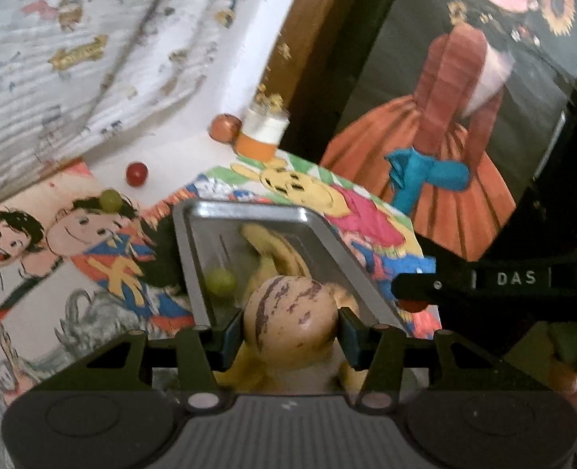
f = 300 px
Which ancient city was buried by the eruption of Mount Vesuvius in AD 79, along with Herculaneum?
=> Pompeii
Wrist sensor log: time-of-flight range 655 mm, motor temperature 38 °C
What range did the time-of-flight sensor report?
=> 655 mm
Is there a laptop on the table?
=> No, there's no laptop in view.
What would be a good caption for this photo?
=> Robot gripper over a tray on a colourful cloth
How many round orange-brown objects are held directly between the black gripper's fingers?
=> One
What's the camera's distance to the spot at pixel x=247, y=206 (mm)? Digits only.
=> 372
